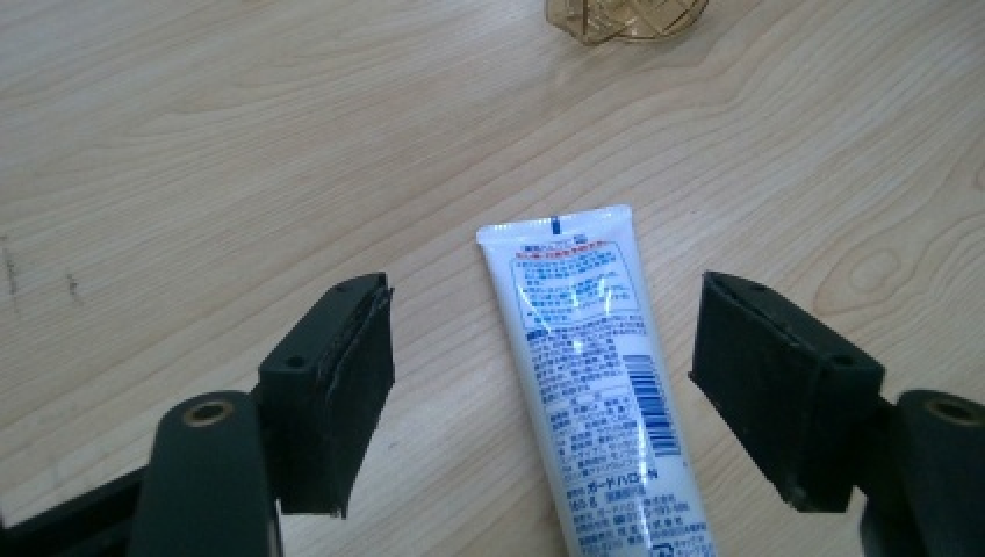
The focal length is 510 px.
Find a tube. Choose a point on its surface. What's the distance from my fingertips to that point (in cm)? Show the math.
Where the fingertips would meet: pixel (535, 312), depth ≈ 11.4 cm
Tube: pixel (593, 384), depth ≈ 15.4 cm
Ahead = object depth − fingertip depth = 15.4 − 11.4 = 4.0 cm
Right of the fingertips ≈ 2.1 cm
Down from the fingertips ≈ 2.5 cm
Total distance = √(ahead² + right² + down²) = √(4.0² + 2.1² + 2.5²) = 5.2 cm
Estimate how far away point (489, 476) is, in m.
0.170
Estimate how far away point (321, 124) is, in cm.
22.8
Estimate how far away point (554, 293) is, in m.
0.179
